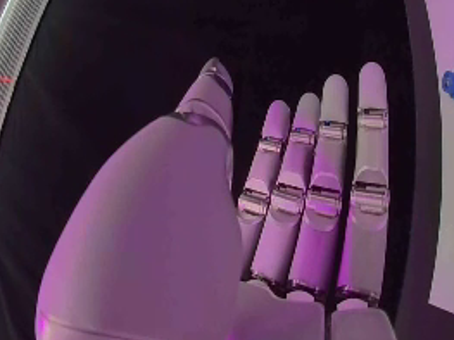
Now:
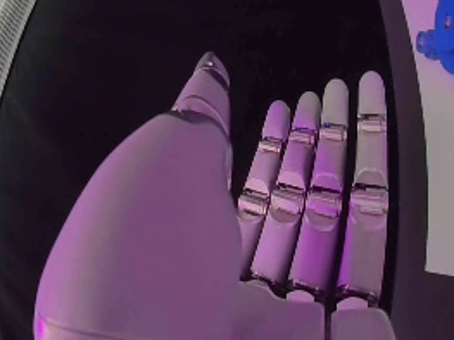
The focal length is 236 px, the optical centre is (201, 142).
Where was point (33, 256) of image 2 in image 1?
[43, 232]
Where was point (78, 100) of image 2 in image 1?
[96, 84]
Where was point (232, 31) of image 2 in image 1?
[253, 31]
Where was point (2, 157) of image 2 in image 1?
[17, 133]
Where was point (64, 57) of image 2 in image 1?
[84, 40]
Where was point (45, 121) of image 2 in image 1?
[63, 102]
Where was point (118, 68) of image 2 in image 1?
[138, 56]
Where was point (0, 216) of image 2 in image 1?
[13, 190]
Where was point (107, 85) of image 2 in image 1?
[126, 72]
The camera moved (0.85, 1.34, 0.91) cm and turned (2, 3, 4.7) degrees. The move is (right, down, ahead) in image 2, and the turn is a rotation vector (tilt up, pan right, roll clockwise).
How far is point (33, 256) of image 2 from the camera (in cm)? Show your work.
Same point in image 1: (43, 232)
Lens distortion: too large to triangulate
Depth ~ 68.9 cm
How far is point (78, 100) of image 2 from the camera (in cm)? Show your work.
Same point in image 1: (96, 84)
Lens distortion: too large to triangulate
Depth ~ 81.7 cm
